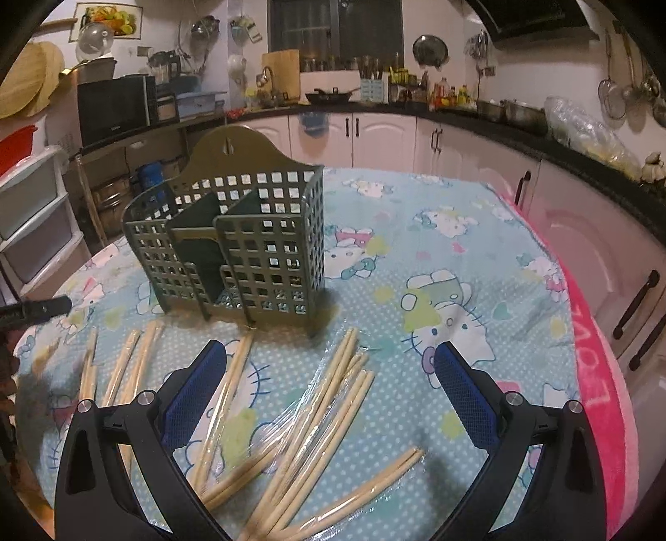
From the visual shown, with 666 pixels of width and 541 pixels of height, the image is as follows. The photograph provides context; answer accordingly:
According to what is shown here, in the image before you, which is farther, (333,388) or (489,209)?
(489,209)

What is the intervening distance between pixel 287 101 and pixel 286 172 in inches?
80.98

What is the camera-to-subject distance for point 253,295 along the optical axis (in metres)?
0.203

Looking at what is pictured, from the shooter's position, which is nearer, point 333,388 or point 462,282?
point 333,388

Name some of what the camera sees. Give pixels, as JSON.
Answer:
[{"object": "microwave", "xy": [115, 110]}, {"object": "pink cloth", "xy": [600, 375]}]

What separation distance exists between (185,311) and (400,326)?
0.213m

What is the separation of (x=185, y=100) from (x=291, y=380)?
5.031 ft

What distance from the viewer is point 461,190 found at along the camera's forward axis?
1.660 ft

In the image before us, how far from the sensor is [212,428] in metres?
0.142

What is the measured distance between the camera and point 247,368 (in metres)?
0.184

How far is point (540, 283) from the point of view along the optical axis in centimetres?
23.0

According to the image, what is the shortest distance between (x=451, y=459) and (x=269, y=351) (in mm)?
161

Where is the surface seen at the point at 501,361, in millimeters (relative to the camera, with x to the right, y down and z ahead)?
(145, 74, 173)

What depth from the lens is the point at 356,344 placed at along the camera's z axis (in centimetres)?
20.0

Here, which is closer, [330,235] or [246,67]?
[330,235]

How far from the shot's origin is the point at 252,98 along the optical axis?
1.717 m

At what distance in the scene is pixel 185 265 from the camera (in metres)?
0.190

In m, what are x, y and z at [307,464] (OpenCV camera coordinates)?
(-0.014, 0.116, 0.123)
